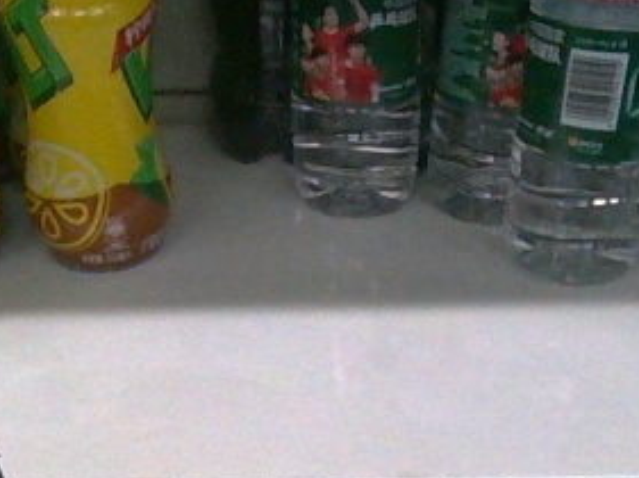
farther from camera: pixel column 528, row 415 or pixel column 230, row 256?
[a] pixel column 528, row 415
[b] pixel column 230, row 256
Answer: [b]
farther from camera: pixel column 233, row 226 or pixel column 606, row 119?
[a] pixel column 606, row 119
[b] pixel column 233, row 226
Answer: [b]
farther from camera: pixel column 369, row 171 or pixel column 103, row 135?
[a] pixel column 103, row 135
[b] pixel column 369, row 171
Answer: [b]
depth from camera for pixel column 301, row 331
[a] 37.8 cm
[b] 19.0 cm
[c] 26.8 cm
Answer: [a]
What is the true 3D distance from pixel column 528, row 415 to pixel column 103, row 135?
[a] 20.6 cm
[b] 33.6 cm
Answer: [a]
